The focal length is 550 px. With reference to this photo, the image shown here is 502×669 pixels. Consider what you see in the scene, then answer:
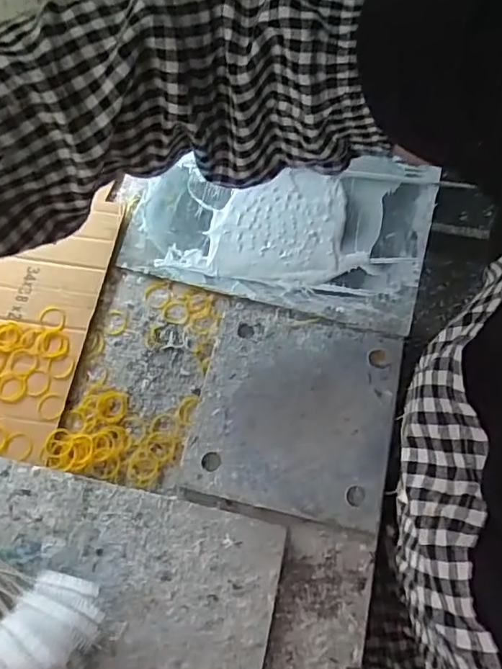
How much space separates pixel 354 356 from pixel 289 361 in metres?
0.068

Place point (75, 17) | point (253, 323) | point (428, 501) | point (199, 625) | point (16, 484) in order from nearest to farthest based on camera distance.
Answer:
point (75, 17)
point (428, 501)
point (199, 625)
point (16, 484)
point (253, 323)

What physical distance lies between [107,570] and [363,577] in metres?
0.225

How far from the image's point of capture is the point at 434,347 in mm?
350

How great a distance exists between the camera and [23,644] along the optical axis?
40.3cm

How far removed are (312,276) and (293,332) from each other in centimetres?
6.9

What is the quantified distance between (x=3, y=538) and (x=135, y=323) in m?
0.239

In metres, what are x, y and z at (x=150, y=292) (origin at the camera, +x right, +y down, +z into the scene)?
(-0.113, -0.048, 0.622)

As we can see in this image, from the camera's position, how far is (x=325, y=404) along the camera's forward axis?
0.554m

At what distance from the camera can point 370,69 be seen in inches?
10.61

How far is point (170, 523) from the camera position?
1.678ft

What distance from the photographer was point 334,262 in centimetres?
61.4

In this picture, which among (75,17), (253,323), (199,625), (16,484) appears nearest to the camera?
(75,17)

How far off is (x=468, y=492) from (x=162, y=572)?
0.981 ft

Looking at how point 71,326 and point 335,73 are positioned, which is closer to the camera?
point 335,73

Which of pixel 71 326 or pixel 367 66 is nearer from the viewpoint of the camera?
pixel 367 66

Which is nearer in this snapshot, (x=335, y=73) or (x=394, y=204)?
(x=335, y=73)

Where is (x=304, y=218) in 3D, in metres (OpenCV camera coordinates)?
(0.062, -0.135, 0.638)

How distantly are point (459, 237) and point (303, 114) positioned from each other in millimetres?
1125

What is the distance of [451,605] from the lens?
27.9 centimetres

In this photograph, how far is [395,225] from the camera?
0.624 m

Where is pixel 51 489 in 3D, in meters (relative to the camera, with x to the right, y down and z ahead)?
(-0.186, 0.144, 0.526)

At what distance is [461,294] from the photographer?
1309mm
